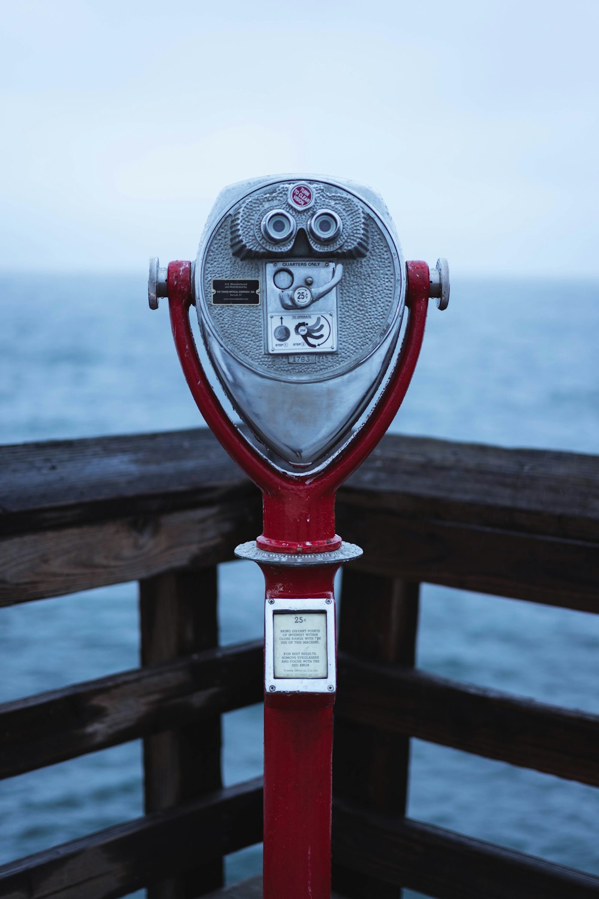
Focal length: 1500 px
- the red support arm at (284, 491) longest visible dimension: 0.4 metres.
- distance the white instruction placard at (300, 645) to the metal screw at (156, 283): 0.5 metres.
- viewer distance to the red support arm at (284, 491): 2.0 metres.
